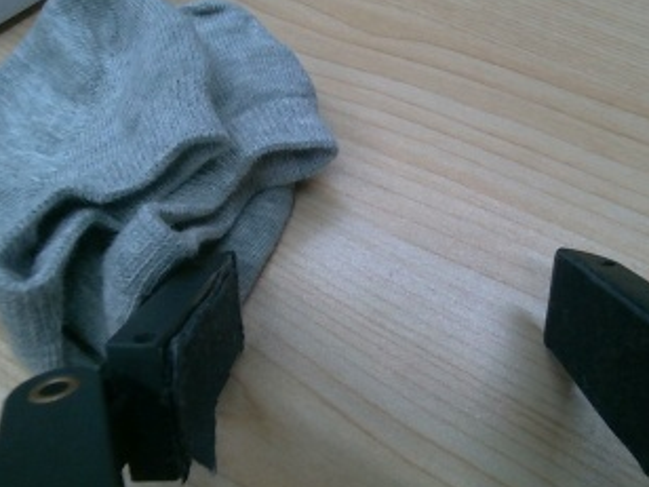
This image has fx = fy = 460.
The estimated distance from point x=508, y=213 to the sock located at x=91, y=184 is 3.9 in.
The range from the camera to the sock located at x=91, y=184 is 3.7 in.
The camera is separated from point x=591, y=275 by 2.9 in.
Relative to the camera, point x=544, y=100 sits at a depth of 5.4 in.
As far as I can tell, point x=504, y=323 is 4.1 in from the camera.
Of point x=156, y=327 and point x=304, y=454, the one in front from the camera's view is point x=156, y=327.
